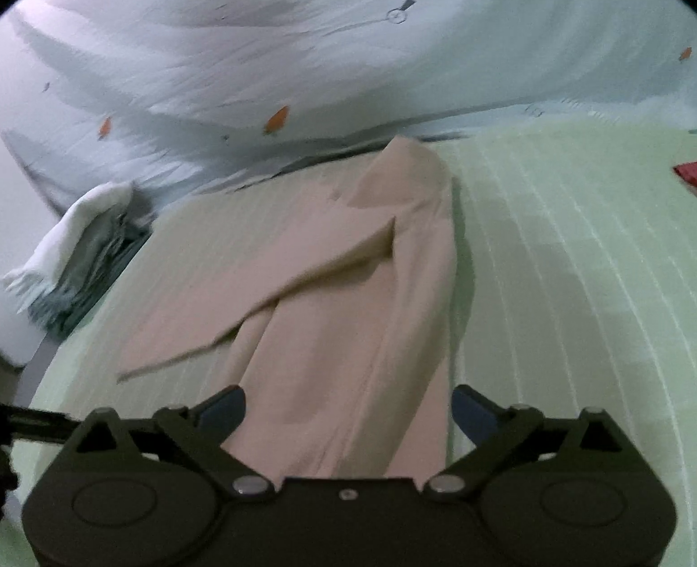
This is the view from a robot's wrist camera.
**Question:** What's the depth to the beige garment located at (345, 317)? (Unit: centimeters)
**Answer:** Looks like 27.5 cm.

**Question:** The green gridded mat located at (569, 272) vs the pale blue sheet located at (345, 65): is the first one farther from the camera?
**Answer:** no

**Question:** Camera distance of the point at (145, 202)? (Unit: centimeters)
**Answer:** 70.0 cm or so.

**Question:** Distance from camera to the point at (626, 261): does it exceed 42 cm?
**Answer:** no

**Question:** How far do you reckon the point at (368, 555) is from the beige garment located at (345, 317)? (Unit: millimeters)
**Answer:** They're about 239 mm apart.

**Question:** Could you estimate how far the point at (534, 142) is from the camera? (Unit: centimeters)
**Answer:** Around 41.7 cm.

